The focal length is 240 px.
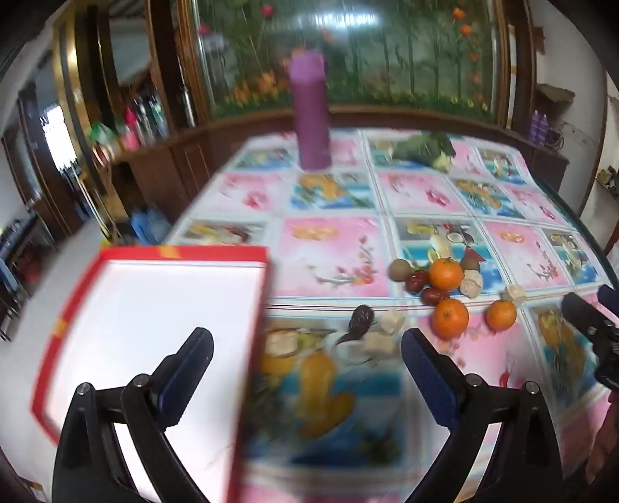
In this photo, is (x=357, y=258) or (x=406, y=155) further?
(x=406, y=155)

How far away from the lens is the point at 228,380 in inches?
6.50

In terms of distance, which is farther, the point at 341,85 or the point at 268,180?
the point at 341,85

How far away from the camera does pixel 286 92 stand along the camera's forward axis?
106.0cm

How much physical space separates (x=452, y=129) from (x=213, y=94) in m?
1.39

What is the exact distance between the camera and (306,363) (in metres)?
0.18

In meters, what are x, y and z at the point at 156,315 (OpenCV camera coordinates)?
(-0.155, 0.056, 0.206)

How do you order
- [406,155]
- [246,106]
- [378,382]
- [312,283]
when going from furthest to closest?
[246,106] → [406,155] → [312,283] → [378,382]

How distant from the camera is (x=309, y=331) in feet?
0.65

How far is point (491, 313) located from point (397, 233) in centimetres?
14.9

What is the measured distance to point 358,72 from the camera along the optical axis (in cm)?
96.5

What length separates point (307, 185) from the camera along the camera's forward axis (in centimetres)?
38.4

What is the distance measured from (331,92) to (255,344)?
4.391 feet

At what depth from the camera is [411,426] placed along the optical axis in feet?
0.42

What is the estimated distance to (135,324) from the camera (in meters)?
0.20

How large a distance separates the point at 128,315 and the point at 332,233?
0.26m

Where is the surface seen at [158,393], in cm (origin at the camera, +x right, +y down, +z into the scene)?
(-4.9, 4.4, 5.9)

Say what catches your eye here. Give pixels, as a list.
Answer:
- glass panel [341,19]
- window [58,131]
